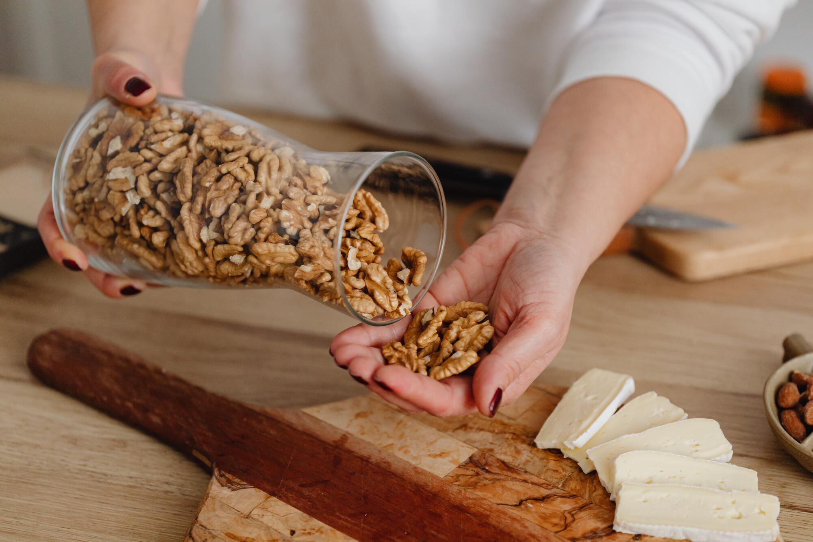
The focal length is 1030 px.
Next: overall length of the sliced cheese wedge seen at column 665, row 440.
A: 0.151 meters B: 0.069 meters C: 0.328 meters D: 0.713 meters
B
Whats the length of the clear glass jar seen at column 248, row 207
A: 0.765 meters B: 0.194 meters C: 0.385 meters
B
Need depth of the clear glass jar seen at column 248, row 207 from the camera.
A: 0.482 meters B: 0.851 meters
A
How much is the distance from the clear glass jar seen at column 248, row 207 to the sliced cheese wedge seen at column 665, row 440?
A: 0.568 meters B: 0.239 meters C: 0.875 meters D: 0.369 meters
B
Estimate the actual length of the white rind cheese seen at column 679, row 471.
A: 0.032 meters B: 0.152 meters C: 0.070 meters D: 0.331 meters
C
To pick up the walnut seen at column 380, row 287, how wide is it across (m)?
0.013 meters
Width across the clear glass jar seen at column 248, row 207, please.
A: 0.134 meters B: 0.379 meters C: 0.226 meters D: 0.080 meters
D
